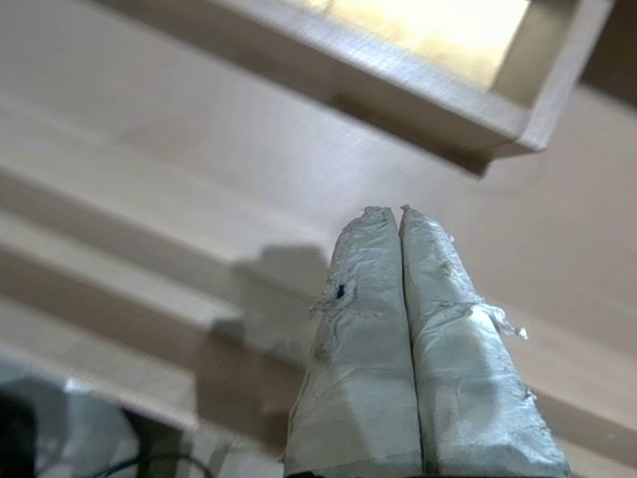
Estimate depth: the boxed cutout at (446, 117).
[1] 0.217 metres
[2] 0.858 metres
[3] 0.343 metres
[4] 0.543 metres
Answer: [3] 0.343 metres
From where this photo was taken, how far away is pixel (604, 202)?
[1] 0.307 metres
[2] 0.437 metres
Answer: [2] 0.437 metres
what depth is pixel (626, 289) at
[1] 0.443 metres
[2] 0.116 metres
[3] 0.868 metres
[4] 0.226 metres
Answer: [1] 0.443 metres
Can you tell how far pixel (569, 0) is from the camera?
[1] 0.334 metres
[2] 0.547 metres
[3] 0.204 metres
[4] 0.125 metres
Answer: [1] 0.334 metres
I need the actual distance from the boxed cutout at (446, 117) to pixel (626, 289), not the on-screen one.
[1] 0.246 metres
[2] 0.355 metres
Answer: [1] 0.246 metres
